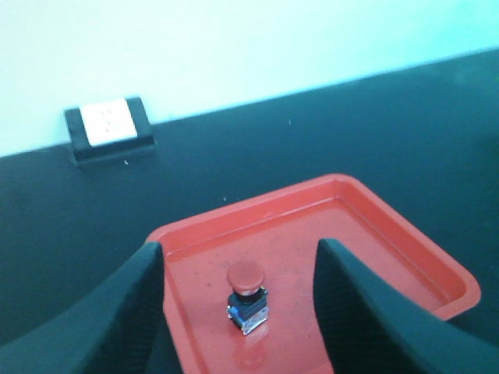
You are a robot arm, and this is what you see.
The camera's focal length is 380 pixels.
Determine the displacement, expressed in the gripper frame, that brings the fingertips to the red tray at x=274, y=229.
5.4 cm right, 21.1 cm down, 37.8 cm forward.
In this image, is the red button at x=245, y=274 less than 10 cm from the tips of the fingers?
No.
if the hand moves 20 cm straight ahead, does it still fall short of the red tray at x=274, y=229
Yes.
